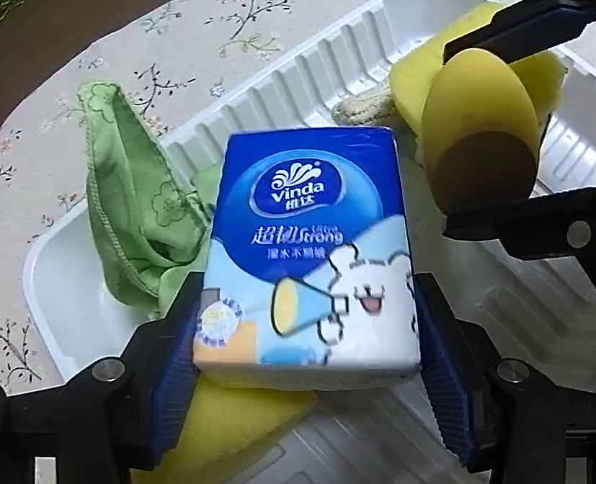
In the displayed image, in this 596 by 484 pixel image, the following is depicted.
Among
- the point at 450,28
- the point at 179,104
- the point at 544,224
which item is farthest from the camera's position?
the point at 179,104

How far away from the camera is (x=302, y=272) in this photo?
3.97 inches

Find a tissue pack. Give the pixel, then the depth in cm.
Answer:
(312, 252), 10.4 cm

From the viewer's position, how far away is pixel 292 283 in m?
0.099

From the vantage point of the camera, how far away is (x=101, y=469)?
0.178 ft

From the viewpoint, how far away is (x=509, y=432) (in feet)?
0.204

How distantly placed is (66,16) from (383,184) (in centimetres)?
120.1

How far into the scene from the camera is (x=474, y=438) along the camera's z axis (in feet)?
0.211

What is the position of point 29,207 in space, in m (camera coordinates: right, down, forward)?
(-0.151, -0.014, 0.217)

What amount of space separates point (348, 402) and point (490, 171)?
0.340 feet

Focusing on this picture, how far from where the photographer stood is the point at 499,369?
0.245 ft

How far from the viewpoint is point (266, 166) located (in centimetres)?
12.0

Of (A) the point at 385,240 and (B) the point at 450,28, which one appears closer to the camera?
(A) the point at 385,240

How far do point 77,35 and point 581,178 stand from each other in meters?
1.115

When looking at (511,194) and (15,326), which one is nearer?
(511,194)

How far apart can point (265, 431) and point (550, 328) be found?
12.9cm

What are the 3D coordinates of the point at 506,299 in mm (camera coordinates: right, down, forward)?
(89, 27, 175)

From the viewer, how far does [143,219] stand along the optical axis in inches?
5.36

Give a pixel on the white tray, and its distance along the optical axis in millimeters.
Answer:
(283, 72), 196 millimeters
